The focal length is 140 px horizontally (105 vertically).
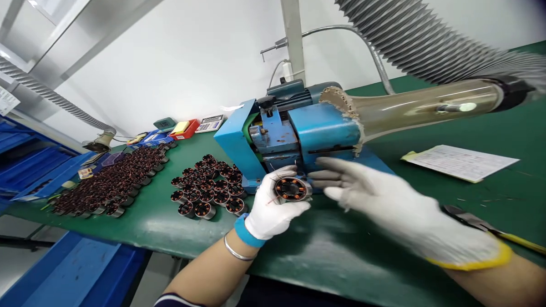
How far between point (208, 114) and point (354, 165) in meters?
0.88

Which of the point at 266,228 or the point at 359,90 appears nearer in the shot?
the point at 266,228

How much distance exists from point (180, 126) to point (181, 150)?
23.8cm

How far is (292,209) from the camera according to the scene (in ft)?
0.71

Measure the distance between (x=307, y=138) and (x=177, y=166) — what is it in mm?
603

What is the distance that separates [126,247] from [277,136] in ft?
2.11

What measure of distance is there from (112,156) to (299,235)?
117.3 centimetres

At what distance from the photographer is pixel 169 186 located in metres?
0.47

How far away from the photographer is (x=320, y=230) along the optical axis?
0.41m

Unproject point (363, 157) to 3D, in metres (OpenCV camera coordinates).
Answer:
(0.162, 0.010, 0.360)

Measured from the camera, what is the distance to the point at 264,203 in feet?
0.75

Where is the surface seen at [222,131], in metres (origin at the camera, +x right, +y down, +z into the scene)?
(-0.084, -0.050, 0.232)

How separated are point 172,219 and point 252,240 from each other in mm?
289

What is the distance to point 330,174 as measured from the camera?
270 millimetres

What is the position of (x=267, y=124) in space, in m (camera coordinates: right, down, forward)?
(-0.015, -0.081, 0.315)

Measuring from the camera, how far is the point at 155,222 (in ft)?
1.11

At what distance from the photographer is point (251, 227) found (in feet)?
0.74

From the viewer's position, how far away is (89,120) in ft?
1.96

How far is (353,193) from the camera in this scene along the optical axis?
201mm
